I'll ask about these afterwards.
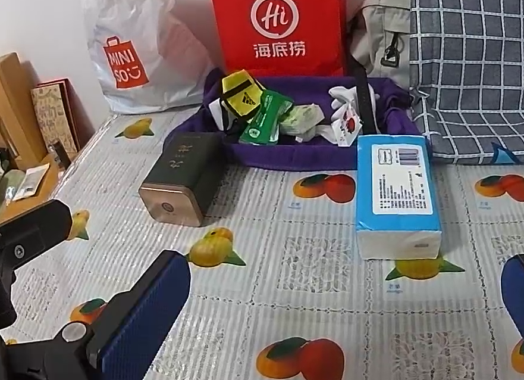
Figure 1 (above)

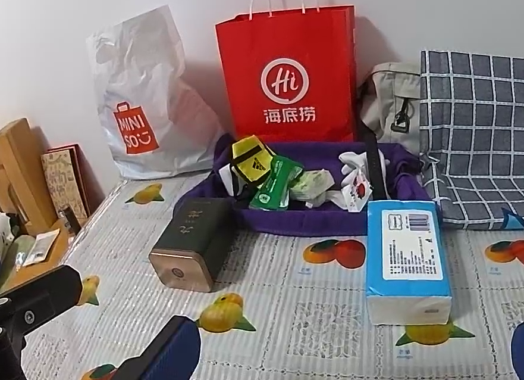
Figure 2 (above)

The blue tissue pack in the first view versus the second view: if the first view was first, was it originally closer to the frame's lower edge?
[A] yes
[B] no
B

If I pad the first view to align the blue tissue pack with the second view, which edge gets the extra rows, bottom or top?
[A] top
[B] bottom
A

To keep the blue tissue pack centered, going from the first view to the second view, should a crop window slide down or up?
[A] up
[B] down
B

